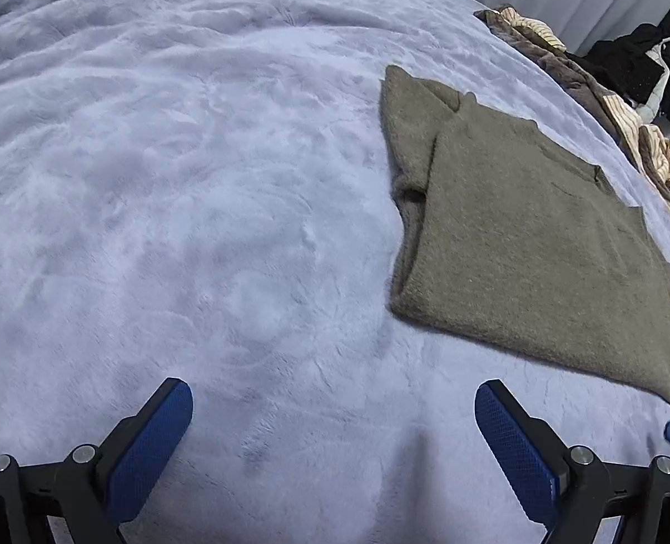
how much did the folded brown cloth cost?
there's no way to tell its price from the photo.
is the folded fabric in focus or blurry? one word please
focused
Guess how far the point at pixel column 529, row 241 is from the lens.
Roughly 232 mm
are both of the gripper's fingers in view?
yes, one is at the lower left and the other at the lower right.
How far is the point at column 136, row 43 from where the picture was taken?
Roughly 232 mm
